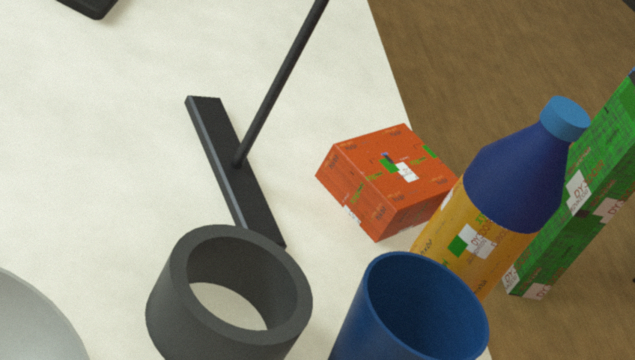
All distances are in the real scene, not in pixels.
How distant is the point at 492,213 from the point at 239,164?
8.08 inches

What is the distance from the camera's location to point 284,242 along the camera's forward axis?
0.76m

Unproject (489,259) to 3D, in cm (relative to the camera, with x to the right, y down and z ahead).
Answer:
(11.8, 5.4, 71.2)

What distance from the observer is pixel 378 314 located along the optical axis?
2.347 ft

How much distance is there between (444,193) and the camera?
84.6 centimetres

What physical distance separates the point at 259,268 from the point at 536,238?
1588 millimetres

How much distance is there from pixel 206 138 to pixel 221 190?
0.05 metres

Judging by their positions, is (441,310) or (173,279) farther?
(441,310)

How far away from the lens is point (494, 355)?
2108 mm

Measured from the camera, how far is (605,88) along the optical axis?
3.21m

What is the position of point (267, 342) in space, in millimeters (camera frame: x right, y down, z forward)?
(-30, 99, 633)

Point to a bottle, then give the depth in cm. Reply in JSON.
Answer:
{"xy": [503, 199], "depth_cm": 68.3}

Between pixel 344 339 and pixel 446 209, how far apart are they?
12.1cm

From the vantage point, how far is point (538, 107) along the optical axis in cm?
294.1

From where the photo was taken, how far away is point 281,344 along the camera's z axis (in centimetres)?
64.0

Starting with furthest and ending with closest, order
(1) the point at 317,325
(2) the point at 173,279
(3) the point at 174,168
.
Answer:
(3) the point at 174,168 → (1) the point at 317,325 → (2) the point at 173,279

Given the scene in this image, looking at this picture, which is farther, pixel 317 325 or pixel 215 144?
pixel 215 144

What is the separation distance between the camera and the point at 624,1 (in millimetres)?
3795
